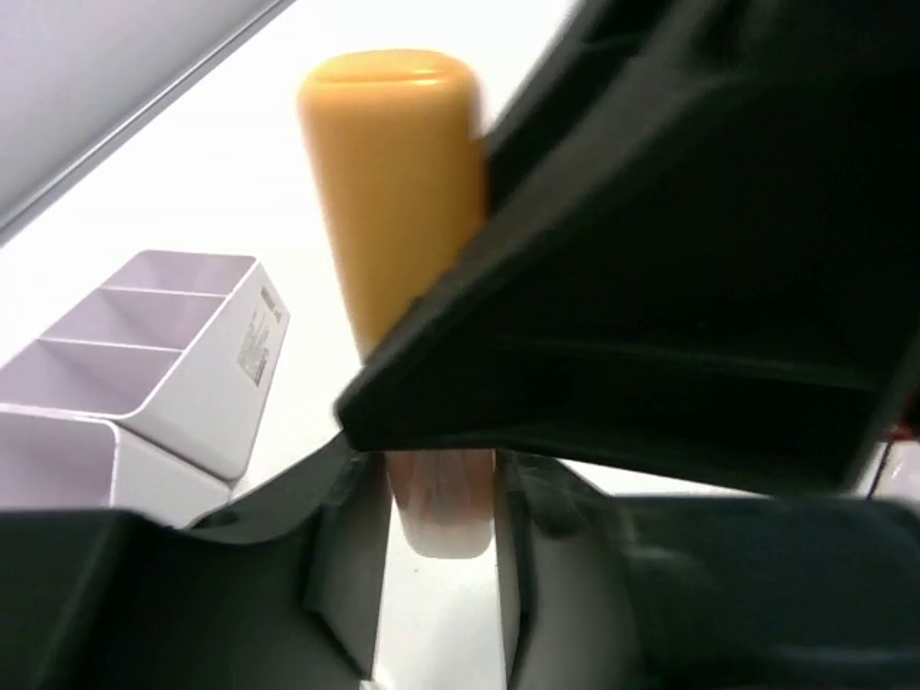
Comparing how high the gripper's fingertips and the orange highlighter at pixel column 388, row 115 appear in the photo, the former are lower.
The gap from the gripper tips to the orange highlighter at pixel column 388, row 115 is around 93 millimetres.
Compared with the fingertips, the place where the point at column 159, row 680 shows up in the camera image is lower.
